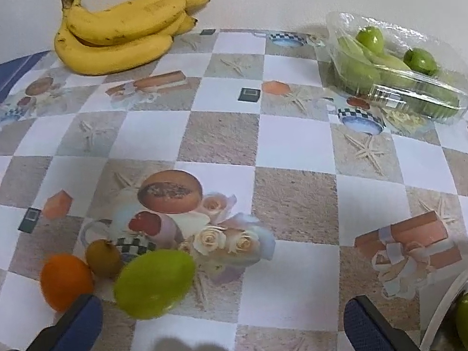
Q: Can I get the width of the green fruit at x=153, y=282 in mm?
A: 36 mm
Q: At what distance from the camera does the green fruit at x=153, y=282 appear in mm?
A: 161 mm
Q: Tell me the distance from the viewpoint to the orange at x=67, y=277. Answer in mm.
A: 166 mm
